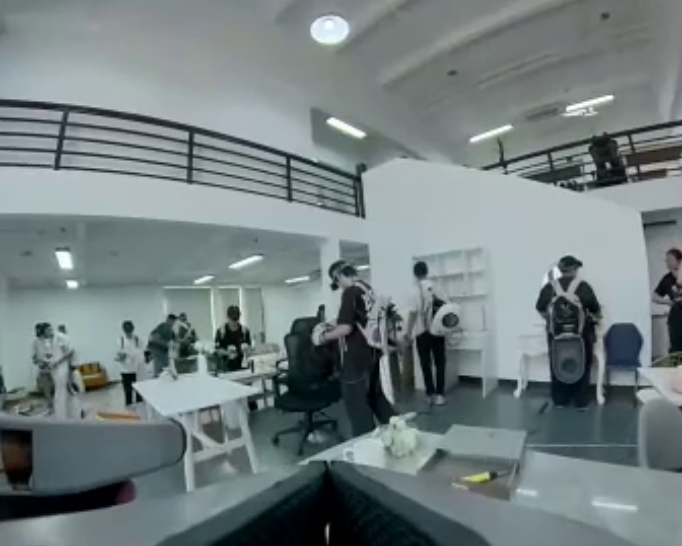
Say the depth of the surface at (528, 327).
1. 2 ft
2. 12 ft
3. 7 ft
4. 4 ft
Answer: 2. 12 ft
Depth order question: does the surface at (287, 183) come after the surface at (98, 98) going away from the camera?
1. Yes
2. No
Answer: 1. Yes
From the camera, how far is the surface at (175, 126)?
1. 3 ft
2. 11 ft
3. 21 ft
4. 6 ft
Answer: 2. 11 ft
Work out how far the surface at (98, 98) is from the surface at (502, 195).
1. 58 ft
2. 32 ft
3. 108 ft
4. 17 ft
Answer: 4. 17 ft
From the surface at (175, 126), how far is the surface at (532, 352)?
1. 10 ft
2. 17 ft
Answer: 2. 17 ft
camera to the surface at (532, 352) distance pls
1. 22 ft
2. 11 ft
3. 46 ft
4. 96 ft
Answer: 2. 11 ft
